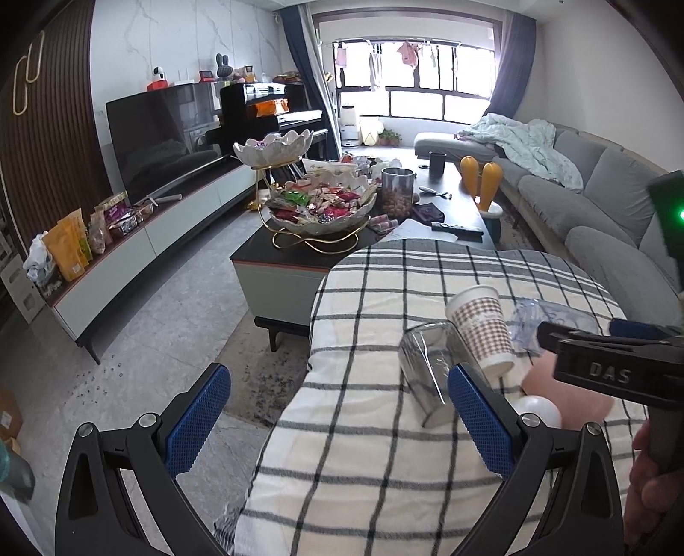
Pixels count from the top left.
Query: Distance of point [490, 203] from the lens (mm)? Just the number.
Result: 1102
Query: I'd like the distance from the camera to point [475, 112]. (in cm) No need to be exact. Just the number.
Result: 321
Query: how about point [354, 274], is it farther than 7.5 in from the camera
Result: yes
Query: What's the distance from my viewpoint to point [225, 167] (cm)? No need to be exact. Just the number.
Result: 172
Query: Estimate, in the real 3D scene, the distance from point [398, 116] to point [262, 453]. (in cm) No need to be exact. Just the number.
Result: 474
